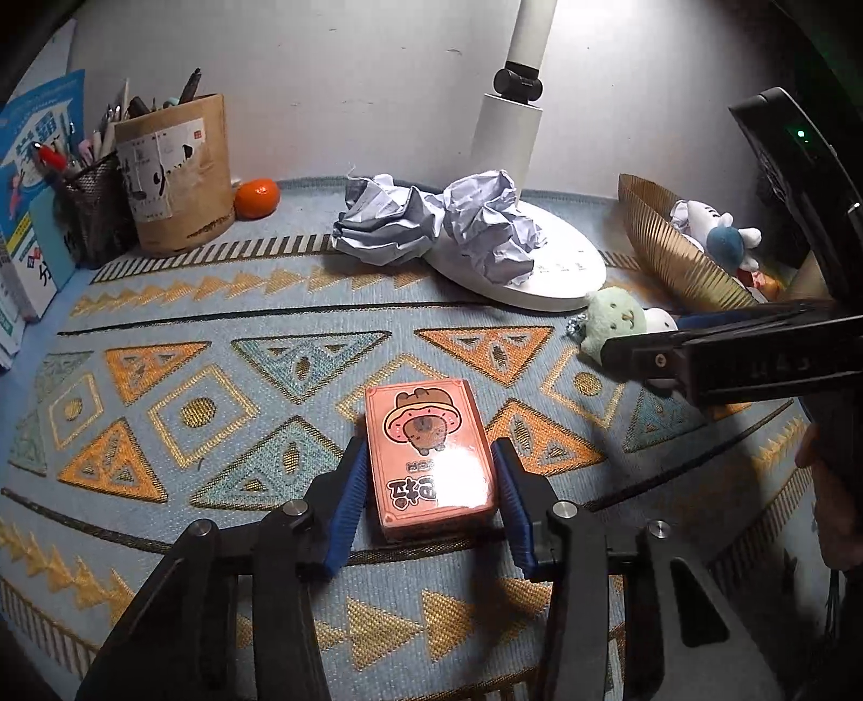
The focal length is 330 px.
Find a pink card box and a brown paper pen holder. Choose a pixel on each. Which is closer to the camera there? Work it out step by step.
Pink card box: at (429, 459), depth ≈ 10.9 cm
Brown paper pen holder: at (178, 173), depth ≈ 15.5 cm
Comparison: 10.9 < 15.5
Closer to the camera: pink card box
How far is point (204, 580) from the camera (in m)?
0.05
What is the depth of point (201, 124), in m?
0.14
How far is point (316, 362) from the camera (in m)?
0.15
